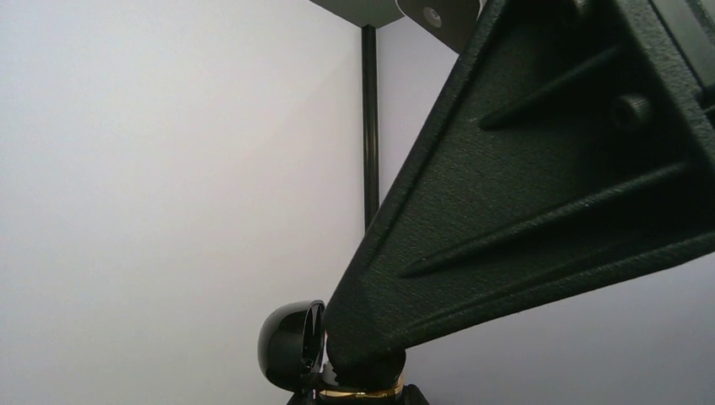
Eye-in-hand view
depth reading for the spot at [183, 238]	63 cm
depth reading for the spot at [480, 388]	76 cm
depth reading for the spot at [619, 171]	7 cm
depth reading for the spot at [563, 345]	65 cm
